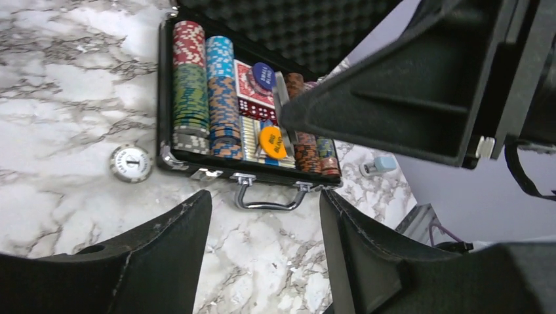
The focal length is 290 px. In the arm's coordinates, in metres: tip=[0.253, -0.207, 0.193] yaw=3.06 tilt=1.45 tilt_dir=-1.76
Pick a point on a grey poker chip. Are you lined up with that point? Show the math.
Grey poker chip: at (132, 161)
Going straight down, the gripper lands at: (146, 255)
Error right in the picture ~ -0.036 m
Error up in the picture ~ 0.084 m
Picture right, in the arm's axes = (cos(yaw), sin(yaw)) = (cos(3.06), sin(3.06)) = (-0.997, 0.082)
Picture up, in the arm's axes = (-sin(yaw), cos(yaw)) = (-0.082, -0.997)
Move = error right * picture right + error up * picture up = -0.036 * (-0.997, 0.082) + 0.084 * (-0.082, -0.997) = (0.029, -0.087) m
Target = tip + move = (0.253, -0.207) + (0.029, -0.087) = (0.282, -0.294) m
Distance to move = sqrt(0.029**2 + (-0.087)**2) = 0.092 m
Lined up (within 0.02 m)? 0.092 >= 0.02, so no
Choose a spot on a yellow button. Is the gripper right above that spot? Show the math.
Yellow button: at (271, 142)
Going straight down, the gripper lands at: (146, 255)
Error right in the picture ~ 0.114 m
Error up in the picture ~ 0.157 m
Picture right, in the arm's axes = (cos(yaw), sin(yaw)) = (cos(3.06), sin(3.06)) = (-0.997, 0.082)
Picture up, in the arm's axes = (-sin(yaw), cos(yaw)) = (-0.082, -0.997)
Move = error right * picture right + error up * picture up = 0.114 * (-0.997, 0.082) + 0.157 * (-0.082, -0.997) = (-0.127, -0.147) m
Target = tip + move = (0.253, -0.207) + (-0.127, -0.147) = (0.126, -0.354) m
Distance to move = sqrt((-0.127)**2 + (-0.147)**2) = 0.194 m
Lined up (within 0.02 m)? 0.194 >= 0.02, so no
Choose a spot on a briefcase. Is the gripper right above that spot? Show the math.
Briefcase: at (238, 44)
Going straight down, the gripper lands at: (146, 255)
Error right in the picture ~ 0.045 m
Error up in the picture ~ 0.296 m
Picture right, in the arm's axes = (cos(yaw), sin(yaw)) = (cos(3.06), sin(3.06)) = (-0.997, 0.082)
Picture up, in the arm's axes = (-sin(yaw), cos(yaw)) = (-0.082, -0.997)
Move = error right * picture right + error up * picture up = 0.045 * (-0.997, 0.082) + 0.296 * (-0.082, -0.997) = (-0.069, -0.291) m
Target = tip + move = (0.253, -0.207) + (-0.069, -0.291) = (0.184, -0.498) m
Distance to move = sqrt((-0.069)**2 + (-0.291)**2) = 0.299 m
Lined up (within 0.02 m)? 0.299 >= 0.02, so no
